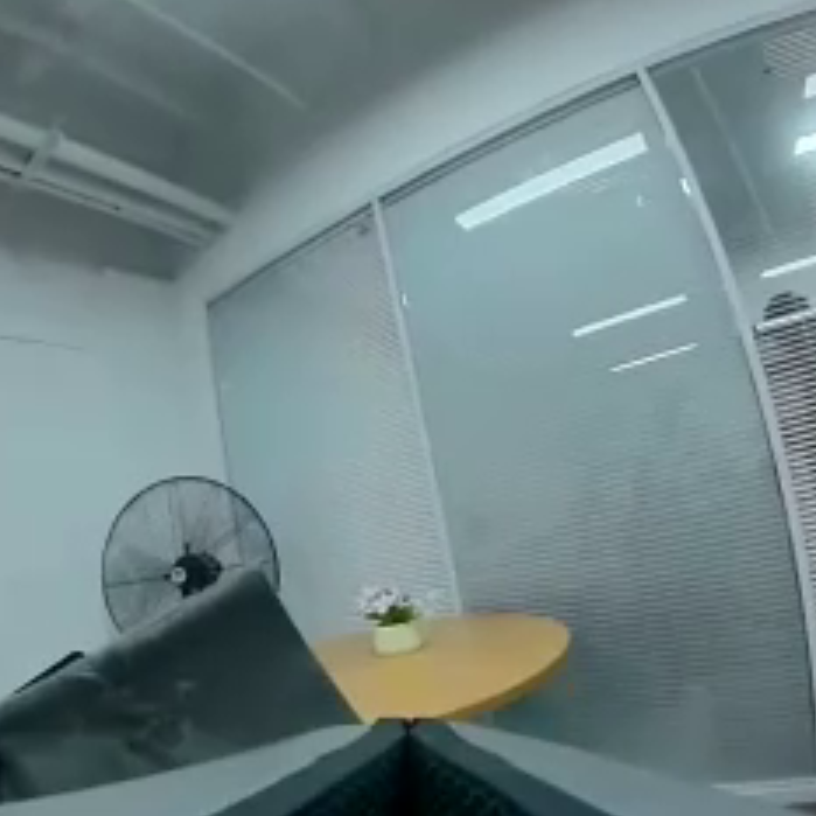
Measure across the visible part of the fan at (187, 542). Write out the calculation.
Real size: about 68.7 cm
Opposite edges: (103, 568), (261, 521)
Size in pixels = sqrt((261 - 103)^2 + (568 - 521)^2) = 165 px
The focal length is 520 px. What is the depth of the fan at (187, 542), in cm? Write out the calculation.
Distance = focal length * real size / size in pixels = 520 * 68.7 / 165 = 216.5 cm
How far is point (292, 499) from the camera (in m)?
2.198
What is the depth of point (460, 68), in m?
1.785
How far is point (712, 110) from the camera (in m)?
1.348
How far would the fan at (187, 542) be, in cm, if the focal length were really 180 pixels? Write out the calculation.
Distance = focal length * real size / size in pixels = 180 * 68.7 / 165 = 74.9 cm
